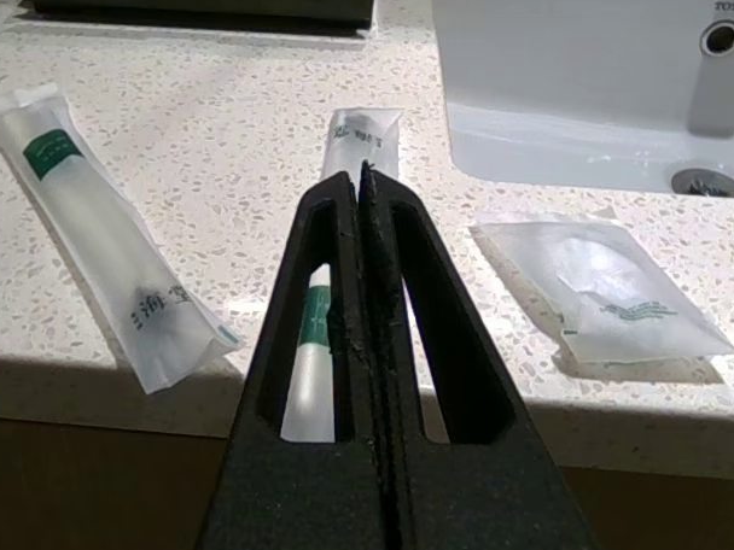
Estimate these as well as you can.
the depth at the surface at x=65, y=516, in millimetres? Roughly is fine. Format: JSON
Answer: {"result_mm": 360}
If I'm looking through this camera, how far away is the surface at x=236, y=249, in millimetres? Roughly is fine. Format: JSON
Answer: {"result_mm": 320}
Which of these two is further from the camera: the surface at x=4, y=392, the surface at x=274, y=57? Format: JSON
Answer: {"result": "surface at x=274, y=57"}
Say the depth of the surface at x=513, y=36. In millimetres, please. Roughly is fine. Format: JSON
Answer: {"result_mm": 607}
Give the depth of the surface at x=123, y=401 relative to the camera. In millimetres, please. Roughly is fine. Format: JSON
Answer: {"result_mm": 284}
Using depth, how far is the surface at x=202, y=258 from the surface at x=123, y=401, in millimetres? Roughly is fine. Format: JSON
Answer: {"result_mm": 66}
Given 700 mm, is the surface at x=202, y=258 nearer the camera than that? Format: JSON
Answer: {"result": true}
